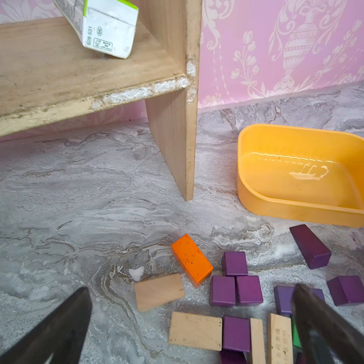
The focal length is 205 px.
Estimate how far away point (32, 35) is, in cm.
23.7
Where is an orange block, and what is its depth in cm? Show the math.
Position in the image: (191, 258)
Opposite edges: (182, 267), (202, 252)
Apparent size = sqrt((202 - 182)^2 + (267 - 252)^2) = 25 px
Physical size ≈ 3.2 cm
Distance = focal length * physical size / apparent size = 205 * 3.2 / 25 = 26.2 cm
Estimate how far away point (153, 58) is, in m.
0.209
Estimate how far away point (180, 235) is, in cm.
32.8
